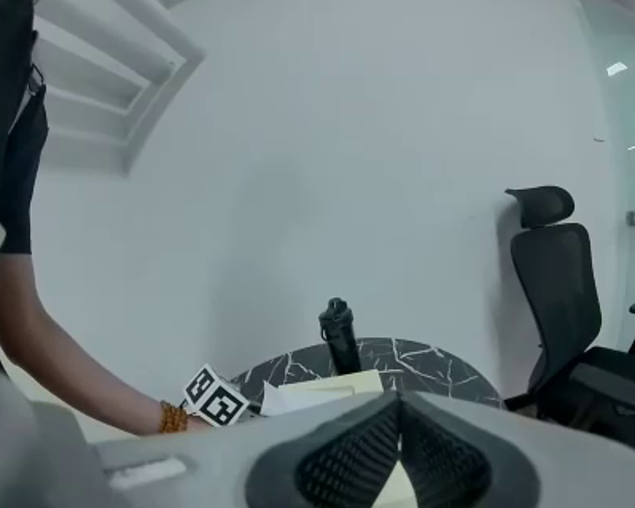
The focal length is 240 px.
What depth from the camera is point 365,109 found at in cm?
90.4

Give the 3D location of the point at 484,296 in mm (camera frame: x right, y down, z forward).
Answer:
(722, 184, 870)

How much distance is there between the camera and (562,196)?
0.637 metres

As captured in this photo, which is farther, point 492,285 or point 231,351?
point 231,351

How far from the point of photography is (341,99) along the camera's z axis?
921mm

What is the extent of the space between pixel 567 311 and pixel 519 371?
1.761 ft

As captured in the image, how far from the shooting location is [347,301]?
1002 millimetres

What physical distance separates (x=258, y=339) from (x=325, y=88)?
44.35 inches

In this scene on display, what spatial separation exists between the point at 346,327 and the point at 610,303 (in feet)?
4.908

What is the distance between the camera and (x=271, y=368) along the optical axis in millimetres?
809

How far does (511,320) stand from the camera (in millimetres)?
846

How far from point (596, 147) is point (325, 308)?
5.143 ft

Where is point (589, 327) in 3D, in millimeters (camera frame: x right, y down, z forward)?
(1066, 283, 537)

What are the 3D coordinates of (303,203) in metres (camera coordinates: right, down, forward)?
(-0.061, -0.206, 0.999)

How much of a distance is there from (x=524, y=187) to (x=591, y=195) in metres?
0.423

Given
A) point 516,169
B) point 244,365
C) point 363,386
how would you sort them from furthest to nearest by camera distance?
point 244,365 > point 516,169 > point 363,386

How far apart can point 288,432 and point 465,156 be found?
1076 millimetres

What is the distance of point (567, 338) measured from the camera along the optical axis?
1.738ft

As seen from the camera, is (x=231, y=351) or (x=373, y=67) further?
(x=231, y=351)

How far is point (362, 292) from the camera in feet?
3.235

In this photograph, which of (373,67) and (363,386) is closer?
(363,386)

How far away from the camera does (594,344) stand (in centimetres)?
71.9

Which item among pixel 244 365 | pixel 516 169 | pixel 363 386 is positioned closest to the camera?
pixel 363 386
